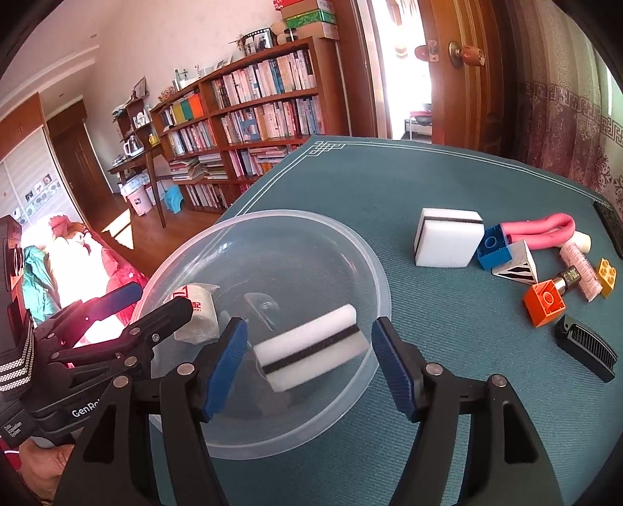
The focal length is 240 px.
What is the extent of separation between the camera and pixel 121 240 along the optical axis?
205.8 centimetres

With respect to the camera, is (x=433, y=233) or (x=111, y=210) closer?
(x=433, y=233)

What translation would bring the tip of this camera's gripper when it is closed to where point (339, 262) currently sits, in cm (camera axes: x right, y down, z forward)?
(2.6, -3.5, 7.0)

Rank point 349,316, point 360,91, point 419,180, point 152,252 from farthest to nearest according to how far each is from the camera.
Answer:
point 152,252, point 360,91, point 419,180, point 349,316

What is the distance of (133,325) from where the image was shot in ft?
0.353

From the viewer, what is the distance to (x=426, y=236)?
17.0 cm

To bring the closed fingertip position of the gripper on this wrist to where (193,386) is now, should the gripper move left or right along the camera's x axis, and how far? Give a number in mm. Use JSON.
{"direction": "left", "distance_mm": 39}

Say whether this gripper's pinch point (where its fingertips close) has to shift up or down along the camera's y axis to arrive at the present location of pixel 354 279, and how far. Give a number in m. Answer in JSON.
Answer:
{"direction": "up", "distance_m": 0.021}

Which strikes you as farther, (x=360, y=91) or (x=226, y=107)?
(x=226, y=107)

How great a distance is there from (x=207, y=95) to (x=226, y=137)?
33.3cm

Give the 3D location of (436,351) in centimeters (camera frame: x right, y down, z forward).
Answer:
(9.3, 6.6, 14.4)

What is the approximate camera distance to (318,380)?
14.6cm

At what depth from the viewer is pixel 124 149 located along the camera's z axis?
5.388ft

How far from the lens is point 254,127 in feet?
4.045

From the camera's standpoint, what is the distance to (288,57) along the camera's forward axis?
84.8 centimetres

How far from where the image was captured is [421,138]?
2514 mm

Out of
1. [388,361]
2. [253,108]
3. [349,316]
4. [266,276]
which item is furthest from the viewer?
[253,108]

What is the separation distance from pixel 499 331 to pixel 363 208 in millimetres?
204

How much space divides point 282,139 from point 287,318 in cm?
122.6

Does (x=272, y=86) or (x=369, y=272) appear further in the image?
(x=272, y=86)

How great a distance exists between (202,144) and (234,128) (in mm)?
409

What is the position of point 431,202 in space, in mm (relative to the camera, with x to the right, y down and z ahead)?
(155, -71, 264)

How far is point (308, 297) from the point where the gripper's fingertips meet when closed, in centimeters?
7.1

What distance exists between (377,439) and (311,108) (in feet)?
4.071

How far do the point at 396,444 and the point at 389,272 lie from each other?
142 millimetres

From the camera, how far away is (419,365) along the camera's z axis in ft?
0.238

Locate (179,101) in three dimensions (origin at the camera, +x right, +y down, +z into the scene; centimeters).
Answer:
(-97.9, -122.2, 134.4)
